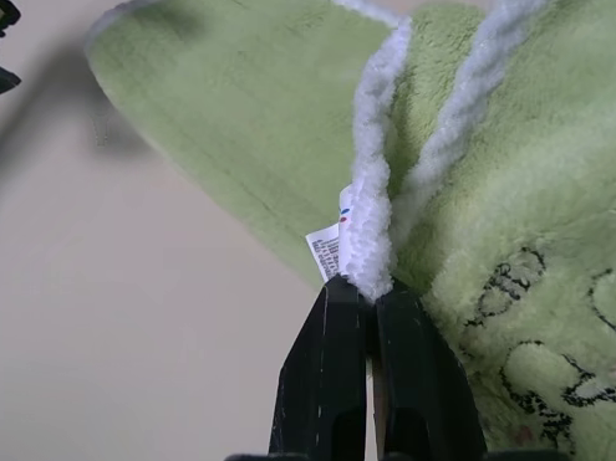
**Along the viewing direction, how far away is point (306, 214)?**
About 21.6cm

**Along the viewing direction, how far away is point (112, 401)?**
About 22.2cm

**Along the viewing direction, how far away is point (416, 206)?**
About 16.3cm

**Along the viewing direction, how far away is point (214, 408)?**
About 19.8cm

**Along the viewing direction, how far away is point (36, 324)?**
About 26.9cm

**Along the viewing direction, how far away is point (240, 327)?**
About 21.1cm

